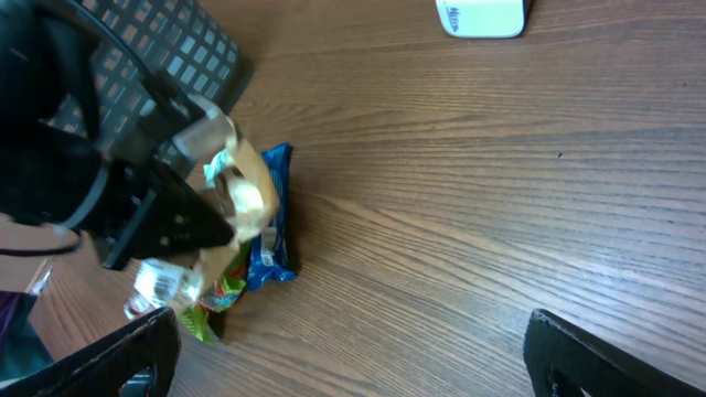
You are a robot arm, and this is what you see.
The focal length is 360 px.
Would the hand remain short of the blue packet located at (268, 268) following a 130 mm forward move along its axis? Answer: yep
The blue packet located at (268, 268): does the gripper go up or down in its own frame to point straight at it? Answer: You'd move down.
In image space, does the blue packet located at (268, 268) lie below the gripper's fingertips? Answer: Nope.
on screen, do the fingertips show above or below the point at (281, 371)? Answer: In the picture, the fingertips are above the point at (281, 371).
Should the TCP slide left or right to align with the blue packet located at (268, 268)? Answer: It's left for the blue packet located at (268, 268).
